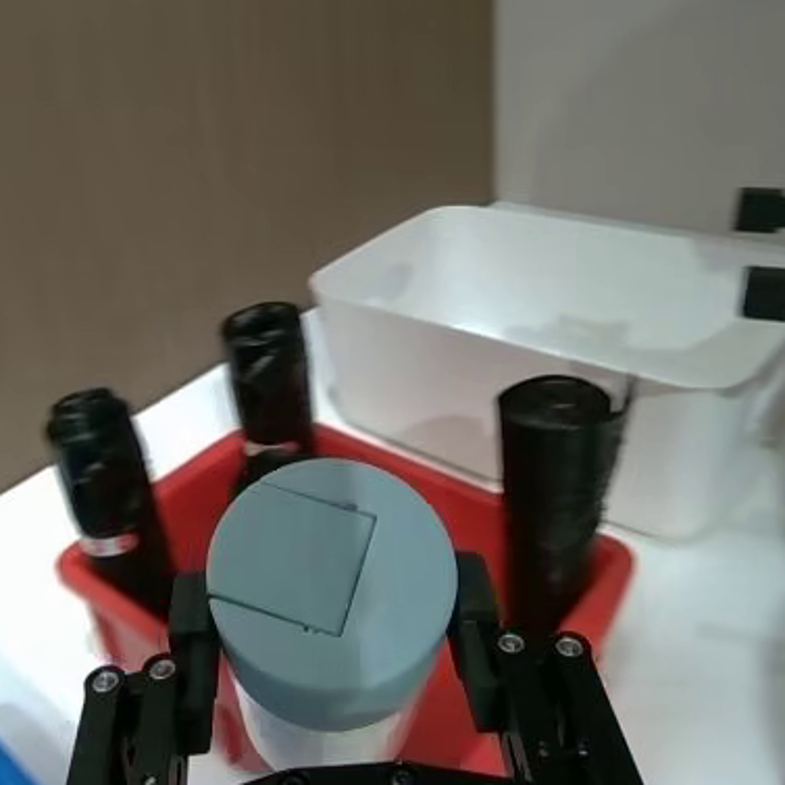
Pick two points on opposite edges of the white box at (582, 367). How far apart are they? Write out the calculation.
True size ≈ 28.9 cm
Edges: (322, 321), (780, 402)
Size in pixels = √((780 − 322)² + (402 − 321)²) = 465 px
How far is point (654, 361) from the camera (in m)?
0.641
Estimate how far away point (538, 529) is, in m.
0.349
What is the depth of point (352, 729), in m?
0.165
